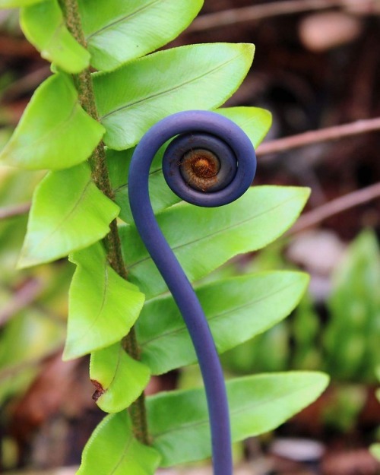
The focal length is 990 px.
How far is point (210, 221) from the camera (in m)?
0.279
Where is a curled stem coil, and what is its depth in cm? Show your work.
Pixel: (204, 184)
Edges: (186, 114), (216, 473)
Size in the image = √((216 - 186)² + (473 - 114)²) = 360 px
True size ≈ 8.9 cm
Depth = focal length · true size / size in the image = 990 · 8.9 / 360 = 24.5 cm
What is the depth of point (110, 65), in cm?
24.7
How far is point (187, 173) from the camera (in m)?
0.244
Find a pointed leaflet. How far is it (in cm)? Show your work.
Pixel: (213, 233)
Edges: (127, 265), (308, 195)
Size in the image = √((308 - 127)² + (265 - 195)²) = 194 px
True size ≈ 5.5 cm
Depth = focal length · true size / size in the image = 990 · 5.5 / 194 = 28.1 cm
